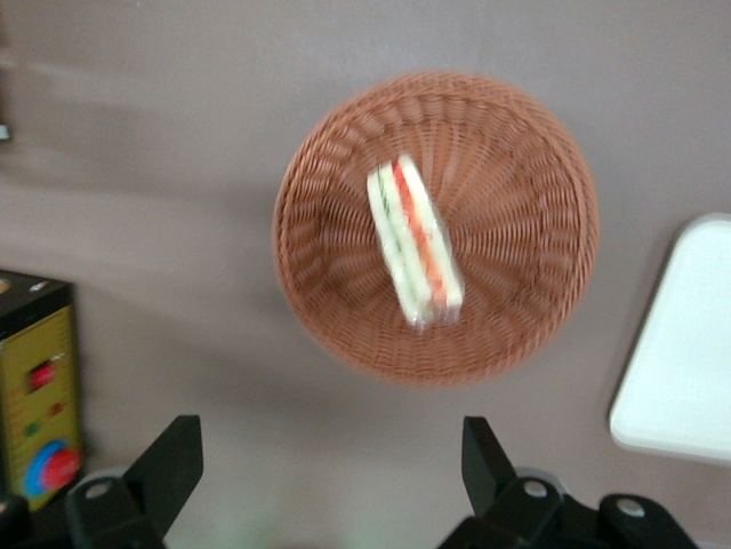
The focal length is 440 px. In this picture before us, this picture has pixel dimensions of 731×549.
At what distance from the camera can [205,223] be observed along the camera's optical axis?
46.7 cm

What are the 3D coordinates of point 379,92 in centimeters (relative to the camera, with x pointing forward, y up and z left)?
(36.0, 15.3, -0.9)

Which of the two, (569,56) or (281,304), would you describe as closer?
(569,56)

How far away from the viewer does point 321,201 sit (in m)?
0.437

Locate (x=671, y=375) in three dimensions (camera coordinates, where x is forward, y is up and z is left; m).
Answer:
(0.487, -0.105, -0.335)

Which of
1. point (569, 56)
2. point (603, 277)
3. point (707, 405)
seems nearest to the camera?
point (569, 56)

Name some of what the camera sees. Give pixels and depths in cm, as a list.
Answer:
- cream rectangular tray (684, 343): 47.4 cm
- red button (62, 468): 50.8 cm
- round reddish-brown wicker basket (513, 229): 43.4 cm
- sandwich (414, 240): 36.5 cm

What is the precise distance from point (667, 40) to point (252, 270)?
445mm

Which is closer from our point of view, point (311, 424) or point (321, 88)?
point (321, 88)

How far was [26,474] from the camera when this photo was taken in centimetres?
47.0

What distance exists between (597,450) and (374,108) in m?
0.467

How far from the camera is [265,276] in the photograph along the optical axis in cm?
48.2

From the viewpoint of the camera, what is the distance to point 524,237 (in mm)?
437

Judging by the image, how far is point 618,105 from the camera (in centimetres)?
40.5

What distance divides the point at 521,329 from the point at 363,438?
0.781 feet

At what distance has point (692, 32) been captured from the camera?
38.3 centimetres

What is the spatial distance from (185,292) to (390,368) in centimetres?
24.3

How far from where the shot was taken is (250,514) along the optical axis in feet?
1.957
